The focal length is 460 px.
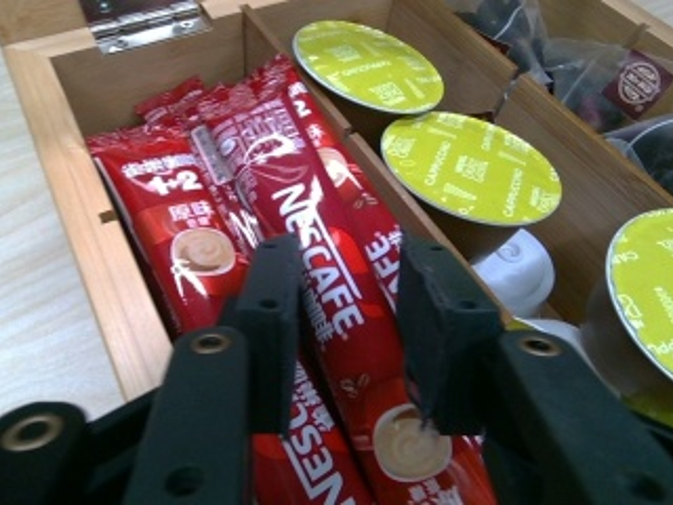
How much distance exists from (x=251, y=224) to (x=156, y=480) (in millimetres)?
77

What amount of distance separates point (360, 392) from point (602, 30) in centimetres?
19.1

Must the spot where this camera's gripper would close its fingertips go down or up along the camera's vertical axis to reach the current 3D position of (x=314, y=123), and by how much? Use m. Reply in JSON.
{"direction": "up", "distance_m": 0.045}

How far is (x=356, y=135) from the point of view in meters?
0.132

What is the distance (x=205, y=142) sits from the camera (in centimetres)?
12.8

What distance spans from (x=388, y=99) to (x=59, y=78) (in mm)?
105

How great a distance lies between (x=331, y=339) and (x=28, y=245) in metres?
0.155

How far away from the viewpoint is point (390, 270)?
0.112 m

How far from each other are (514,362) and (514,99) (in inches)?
4.96

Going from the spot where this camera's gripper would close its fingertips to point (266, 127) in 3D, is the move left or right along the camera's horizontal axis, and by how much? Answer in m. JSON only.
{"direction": "left", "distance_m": 0.023}

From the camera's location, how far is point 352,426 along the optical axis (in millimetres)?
92

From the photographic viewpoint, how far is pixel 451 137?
14.0cm

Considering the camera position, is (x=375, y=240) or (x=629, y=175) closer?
(x=375, y=240)

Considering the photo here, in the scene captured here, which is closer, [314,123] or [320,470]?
[320,470]

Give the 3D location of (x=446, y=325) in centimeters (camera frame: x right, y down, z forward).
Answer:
(1.7, 1.1, 7.1)

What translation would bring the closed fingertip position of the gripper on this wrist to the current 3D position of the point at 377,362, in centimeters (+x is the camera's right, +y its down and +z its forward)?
(0.5, 1.5, -1.9)

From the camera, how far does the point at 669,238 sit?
11.5cm

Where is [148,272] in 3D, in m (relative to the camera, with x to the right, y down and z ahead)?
(-0.045, 0.005, 0.107)

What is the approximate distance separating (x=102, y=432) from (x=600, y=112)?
0.198m

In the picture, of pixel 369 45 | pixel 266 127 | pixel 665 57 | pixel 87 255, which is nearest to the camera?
pixel 87 255

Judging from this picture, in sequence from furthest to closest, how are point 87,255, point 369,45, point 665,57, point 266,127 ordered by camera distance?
point 665,57, point 369,45, point 266,127, point 87,255

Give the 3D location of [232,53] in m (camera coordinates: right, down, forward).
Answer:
(-0.039, -0.075, 0.169)

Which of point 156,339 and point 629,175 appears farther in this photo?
point 629,175

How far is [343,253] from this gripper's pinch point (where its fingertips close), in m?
0.010

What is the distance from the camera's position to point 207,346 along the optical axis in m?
0.067

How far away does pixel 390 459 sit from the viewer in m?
0.087

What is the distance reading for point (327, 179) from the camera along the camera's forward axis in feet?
0.393
